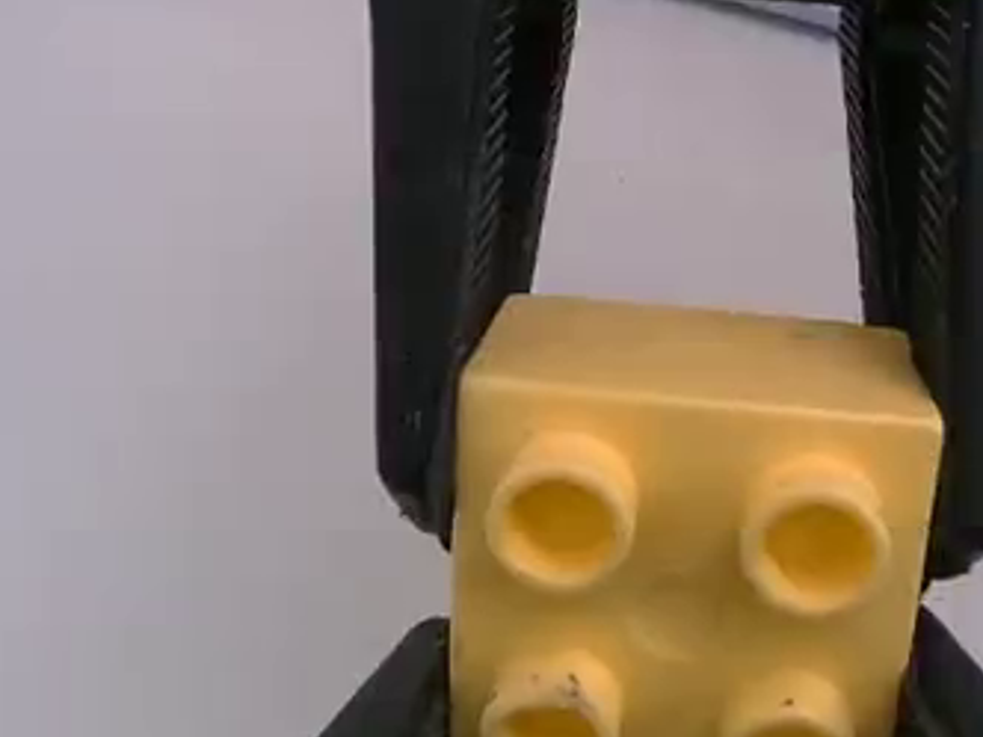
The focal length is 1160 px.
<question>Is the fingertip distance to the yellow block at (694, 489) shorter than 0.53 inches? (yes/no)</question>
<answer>no</answer>
